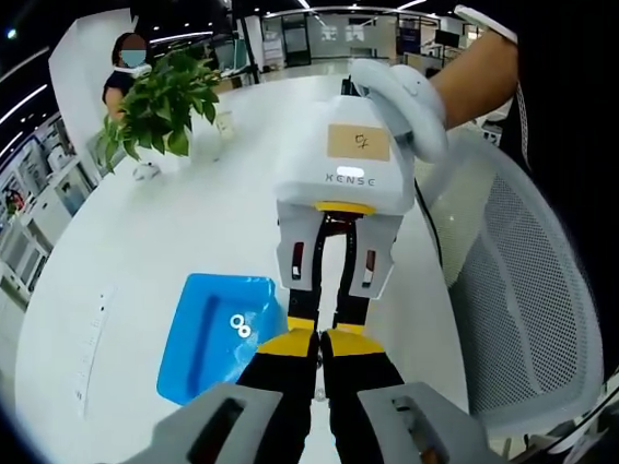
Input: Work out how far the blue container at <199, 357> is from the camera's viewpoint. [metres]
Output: Somewhere near 0.240m.
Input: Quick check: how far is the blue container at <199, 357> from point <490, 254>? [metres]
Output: Best guess: 0.418m.
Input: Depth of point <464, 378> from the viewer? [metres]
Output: I'd estimate 0.183m.
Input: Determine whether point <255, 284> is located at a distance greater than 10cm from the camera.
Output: Yes.
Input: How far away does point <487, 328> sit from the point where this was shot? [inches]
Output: 8.4in from the camera.
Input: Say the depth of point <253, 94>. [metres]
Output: I'd say 1.154m.
